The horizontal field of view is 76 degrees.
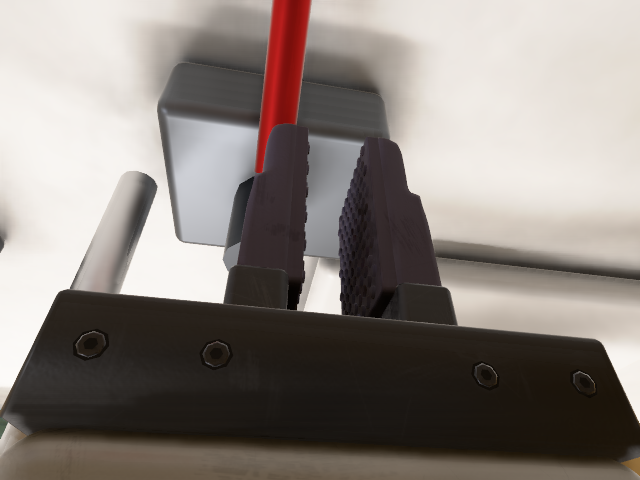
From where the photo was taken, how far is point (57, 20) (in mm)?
227

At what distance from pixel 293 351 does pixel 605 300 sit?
16.97 inches

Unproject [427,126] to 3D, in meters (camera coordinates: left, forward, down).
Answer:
(-0.073, 0.279, -0.077)

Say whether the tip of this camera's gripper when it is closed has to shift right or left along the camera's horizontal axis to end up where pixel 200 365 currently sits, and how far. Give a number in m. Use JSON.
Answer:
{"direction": "left", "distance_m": 0.019}

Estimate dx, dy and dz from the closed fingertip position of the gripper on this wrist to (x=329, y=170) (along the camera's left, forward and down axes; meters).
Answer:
(-0.004, 0.114, -0.022)

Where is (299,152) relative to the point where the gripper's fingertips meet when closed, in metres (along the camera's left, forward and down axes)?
(0.007, -0.024, -0.004)

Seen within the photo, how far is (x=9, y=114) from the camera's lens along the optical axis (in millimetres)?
273

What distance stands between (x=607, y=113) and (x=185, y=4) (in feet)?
0.884

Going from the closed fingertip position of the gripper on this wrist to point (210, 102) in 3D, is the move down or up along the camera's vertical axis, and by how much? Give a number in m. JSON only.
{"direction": "up", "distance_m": 0.054}

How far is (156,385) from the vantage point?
57mm

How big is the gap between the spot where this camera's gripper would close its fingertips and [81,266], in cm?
14.4

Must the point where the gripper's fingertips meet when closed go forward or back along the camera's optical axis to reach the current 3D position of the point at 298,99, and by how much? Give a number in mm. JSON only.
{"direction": "forward", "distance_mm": 68}

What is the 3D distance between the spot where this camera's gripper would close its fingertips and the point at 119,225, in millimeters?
141

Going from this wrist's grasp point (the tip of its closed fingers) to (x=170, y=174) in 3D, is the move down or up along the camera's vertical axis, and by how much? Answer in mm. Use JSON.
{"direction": "up", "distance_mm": 21}

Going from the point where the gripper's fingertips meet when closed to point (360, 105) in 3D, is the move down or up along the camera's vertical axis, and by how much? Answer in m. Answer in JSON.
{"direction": "up", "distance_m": 0.060}

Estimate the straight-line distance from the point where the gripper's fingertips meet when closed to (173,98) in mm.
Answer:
129

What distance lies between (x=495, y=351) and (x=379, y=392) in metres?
0.023

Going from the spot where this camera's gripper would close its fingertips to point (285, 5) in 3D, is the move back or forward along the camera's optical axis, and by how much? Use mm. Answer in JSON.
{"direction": "forward", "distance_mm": 51}

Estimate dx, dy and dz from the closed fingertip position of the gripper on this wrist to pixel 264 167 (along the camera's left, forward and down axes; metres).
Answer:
(0.016, -0.027, 0.001)

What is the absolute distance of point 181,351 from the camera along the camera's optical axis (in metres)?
0.061
